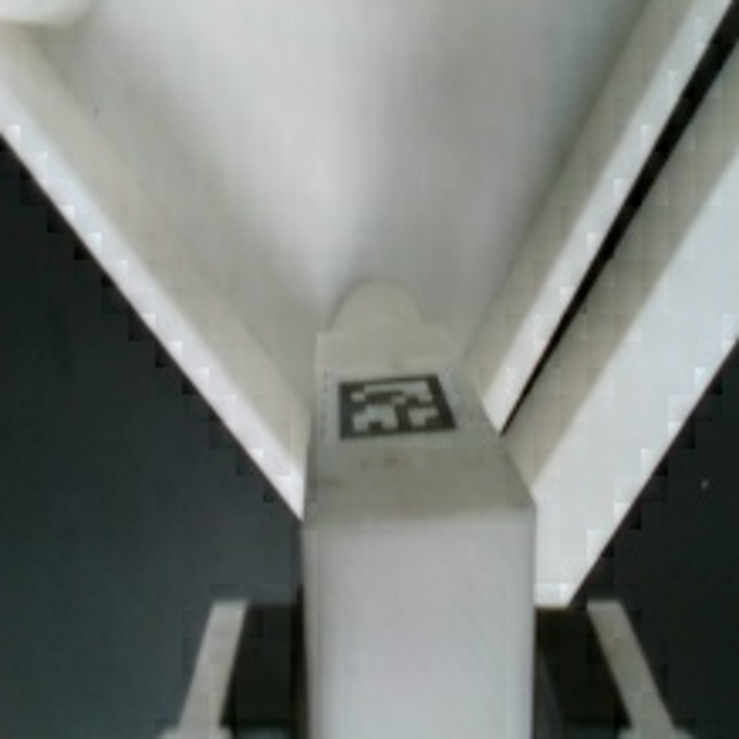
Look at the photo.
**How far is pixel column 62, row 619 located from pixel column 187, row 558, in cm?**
4.7

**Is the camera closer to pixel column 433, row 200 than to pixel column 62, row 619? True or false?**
True

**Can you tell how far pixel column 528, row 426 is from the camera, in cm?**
14.7

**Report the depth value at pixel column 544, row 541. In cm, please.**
13.8

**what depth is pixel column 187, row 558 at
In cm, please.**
17.8

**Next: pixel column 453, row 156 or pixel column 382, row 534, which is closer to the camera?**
pixel column 382, row 534

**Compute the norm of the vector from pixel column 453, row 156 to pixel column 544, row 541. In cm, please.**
6.5

